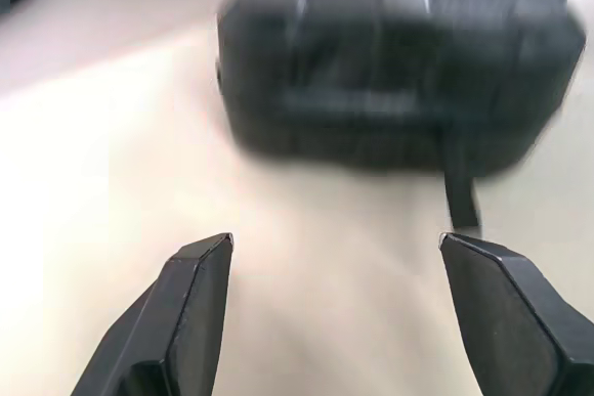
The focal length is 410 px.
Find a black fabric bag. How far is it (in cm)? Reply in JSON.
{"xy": [444, 75], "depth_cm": 13.8}
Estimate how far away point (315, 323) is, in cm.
12.3
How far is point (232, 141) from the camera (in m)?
0.179
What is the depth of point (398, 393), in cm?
10.7
